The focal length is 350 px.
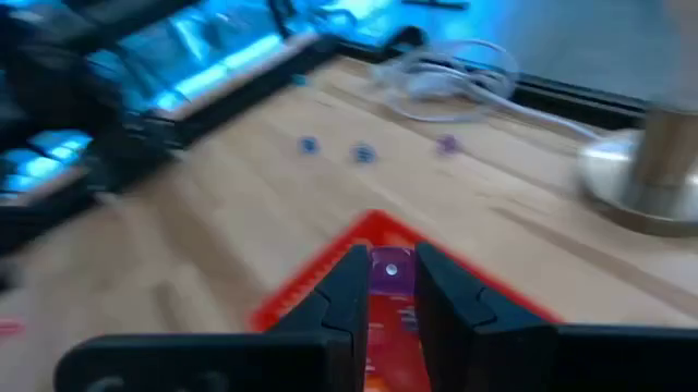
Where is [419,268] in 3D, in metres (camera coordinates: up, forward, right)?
(-0.018, 0.088, 0.016)

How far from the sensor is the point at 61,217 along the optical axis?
456mm

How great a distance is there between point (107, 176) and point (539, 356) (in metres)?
0.56

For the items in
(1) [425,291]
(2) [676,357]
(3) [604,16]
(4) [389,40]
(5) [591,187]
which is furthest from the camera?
(3) [604,16]

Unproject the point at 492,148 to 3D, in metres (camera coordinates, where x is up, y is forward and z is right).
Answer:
(0.046, 0.345, 0.133)

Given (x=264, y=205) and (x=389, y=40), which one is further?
(x=389, y=40)

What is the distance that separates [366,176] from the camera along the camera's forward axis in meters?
0.36

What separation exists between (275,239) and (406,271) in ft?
0.86

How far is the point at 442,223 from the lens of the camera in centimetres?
29.7

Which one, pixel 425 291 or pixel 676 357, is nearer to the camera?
pixel 676 357

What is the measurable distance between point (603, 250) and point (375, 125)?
0.27m

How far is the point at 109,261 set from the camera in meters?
0.38

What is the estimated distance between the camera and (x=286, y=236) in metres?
0.34

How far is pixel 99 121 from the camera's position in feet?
1.45

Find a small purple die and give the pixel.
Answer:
(389, 271)

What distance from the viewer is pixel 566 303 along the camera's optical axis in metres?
0.23

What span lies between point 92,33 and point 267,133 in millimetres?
513

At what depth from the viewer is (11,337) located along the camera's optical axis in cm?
33.6

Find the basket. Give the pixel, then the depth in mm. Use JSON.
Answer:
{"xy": [365, 231], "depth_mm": 248}
